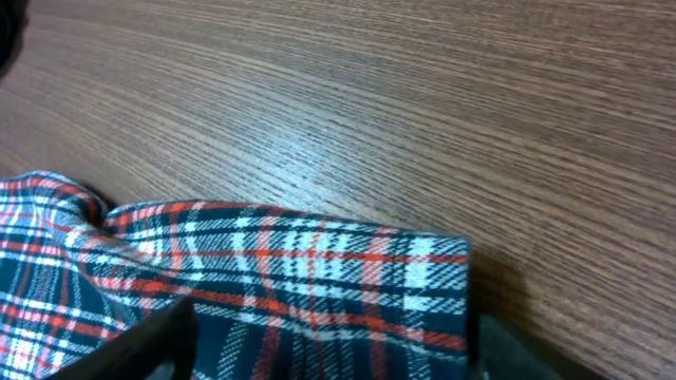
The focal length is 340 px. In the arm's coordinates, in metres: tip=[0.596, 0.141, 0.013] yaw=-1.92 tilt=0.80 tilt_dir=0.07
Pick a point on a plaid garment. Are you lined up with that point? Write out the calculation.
Plaid garment: at (330, 295)
Going straight down, the gripper lands at: (334, 314)
Error right in the image ≈ -0.001 m
Error up in the image ≈ 0.005 m
Image right, in the arm's axes = (cos(yaw), sin(yaw)) = (cos(-1.92), sin(-1.92)) = (-0.342, -0.940)
Image up, in the arm's axes = (-sin(yaw), cos(yaw)) = (0.940, -0.342)
Move = error right × image right + error up × image up = -0.001 × (-0.342, -0.940) + 0.005 × (0.940, -0.342) = (0.005, -0.001) m
New position = tip + move = (0.596, 0.141) + (0.005, -0.001) = (0.601, 0.140) m
Length of the move = √(0.005² + (-0.001)²) = 0.005 m
Lined up (within 0.02 m)? 0.005 < 0.02, so yes
